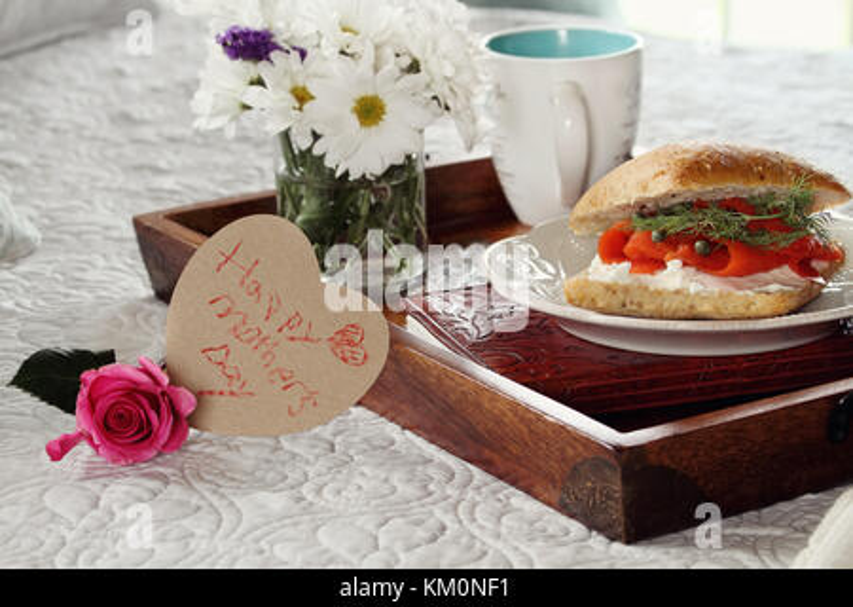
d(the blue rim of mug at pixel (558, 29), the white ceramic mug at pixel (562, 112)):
9.7cm
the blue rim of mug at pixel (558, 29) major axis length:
9.4cm
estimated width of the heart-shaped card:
9.9cm
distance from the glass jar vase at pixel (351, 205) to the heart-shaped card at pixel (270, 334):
16.0cm
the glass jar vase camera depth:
109.0cm
